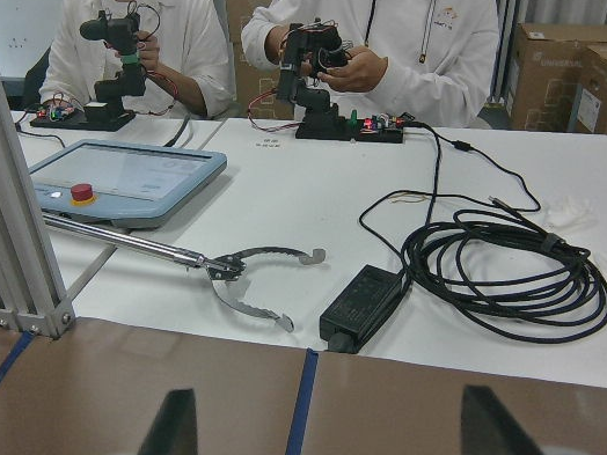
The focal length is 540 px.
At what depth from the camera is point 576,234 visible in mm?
711

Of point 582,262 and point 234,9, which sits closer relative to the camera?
point 582,262

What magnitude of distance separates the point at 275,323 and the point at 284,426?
0.20 metres

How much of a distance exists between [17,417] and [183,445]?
32.5 cm

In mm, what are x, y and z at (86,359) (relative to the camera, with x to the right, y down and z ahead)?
(-176, 107, 434)

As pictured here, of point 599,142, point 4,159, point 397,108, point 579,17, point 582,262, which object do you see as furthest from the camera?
point 579,17

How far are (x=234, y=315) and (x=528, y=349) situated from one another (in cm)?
30.5

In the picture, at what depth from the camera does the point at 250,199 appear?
2.664 ft

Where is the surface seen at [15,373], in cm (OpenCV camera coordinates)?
(-22.8, 11.6, 42.3)

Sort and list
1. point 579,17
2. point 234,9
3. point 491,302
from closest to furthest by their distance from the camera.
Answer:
point 491,302, point 234,9, point 579,17

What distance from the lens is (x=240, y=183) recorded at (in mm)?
861

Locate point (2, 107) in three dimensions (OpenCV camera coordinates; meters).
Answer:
(-0.206, -0.083, 0.361)

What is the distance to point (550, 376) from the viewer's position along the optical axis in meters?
0.52

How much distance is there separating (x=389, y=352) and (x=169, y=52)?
42.37 inches

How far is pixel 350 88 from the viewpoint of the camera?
113.0 cm

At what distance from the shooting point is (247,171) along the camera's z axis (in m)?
0.89

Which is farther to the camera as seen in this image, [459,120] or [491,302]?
[459,120]

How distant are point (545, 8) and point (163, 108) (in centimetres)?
252.0

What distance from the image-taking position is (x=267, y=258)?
0.68 m

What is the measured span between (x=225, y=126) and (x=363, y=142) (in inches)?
11.11

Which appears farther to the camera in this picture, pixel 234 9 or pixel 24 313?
pixel 234 9

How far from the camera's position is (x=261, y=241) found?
71.6 centimetres

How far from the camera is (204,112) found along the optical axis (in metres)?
1.33
